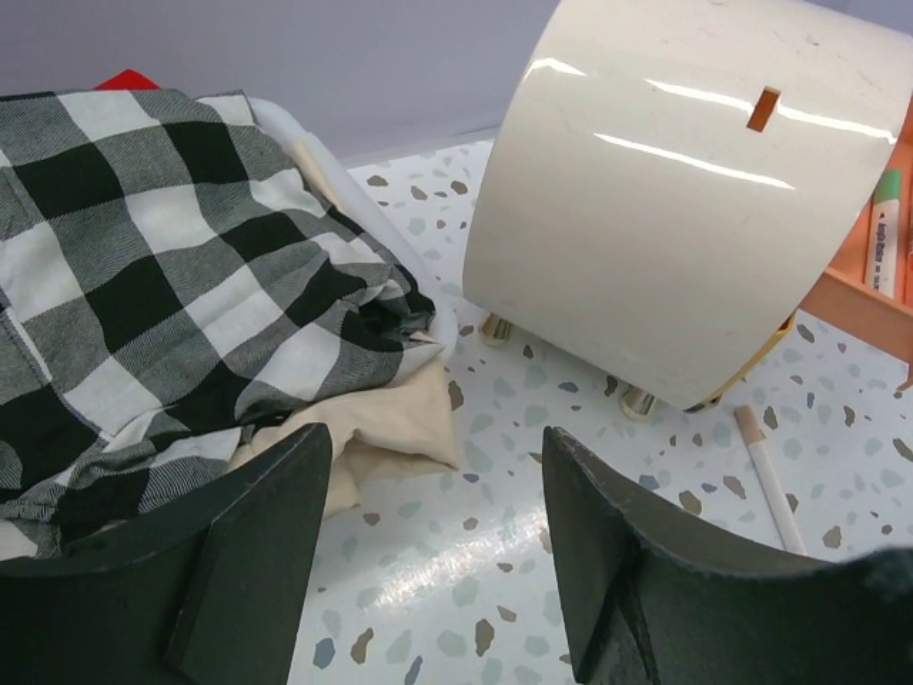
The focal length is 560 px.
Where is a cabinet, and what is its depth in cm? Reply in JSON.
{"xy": [671, 186], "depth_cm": 25.7}
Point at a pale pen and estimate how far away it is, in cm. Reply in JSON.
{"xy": [768, 478], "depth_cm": 41.0}
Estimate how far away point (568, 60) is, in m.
0.260
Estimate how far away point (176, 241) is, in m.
0.310
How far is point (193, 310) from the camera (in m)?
0.285
